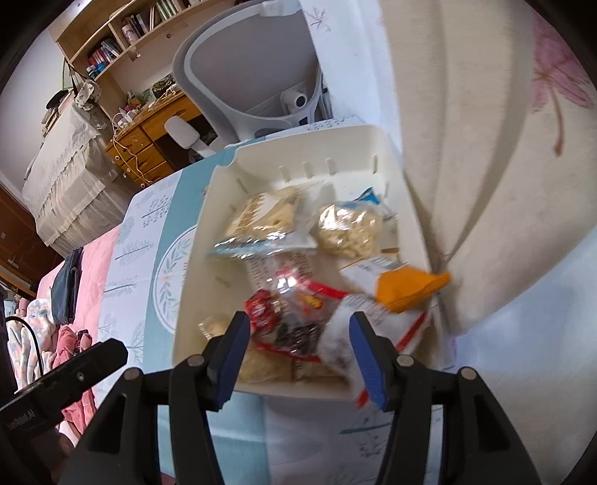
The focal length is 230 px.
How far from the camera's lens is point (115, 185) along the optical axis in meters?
1.114

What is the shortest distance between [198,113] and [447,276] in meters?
1.267

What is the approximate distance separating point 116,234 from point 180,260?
2.107 feet

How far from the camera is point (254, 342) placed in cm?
21.0

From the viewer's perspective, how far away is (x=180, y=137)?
1.830ft

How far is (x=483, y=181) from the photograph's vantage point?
0.314 ft

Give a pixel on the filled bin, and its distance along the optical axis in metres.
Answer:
[372,142], 0.285 metres

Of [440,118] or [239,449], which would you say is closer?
[440,118]

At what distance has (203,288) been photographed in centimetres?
25.1

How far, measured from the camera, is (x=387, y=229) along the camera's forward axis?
0.825ft

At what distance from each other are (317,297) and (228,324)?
3.84 inches

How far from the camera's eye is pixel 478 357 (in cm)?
18.6

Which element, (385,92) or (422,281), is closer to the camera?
(422,281)

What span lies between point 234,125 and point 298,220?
0.444 metres

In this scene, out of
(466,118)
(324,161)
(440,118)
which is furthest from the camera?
(324,161)

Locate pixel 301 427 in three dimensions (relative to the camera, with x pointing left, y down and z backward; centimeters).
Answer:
(-0.3, 19.4, -20.7)

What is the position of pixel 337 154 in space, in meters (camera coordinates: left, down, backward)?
(-0.057, -0.154, -0.315)

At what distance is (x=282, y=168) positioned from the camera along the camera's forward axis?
34.2cm
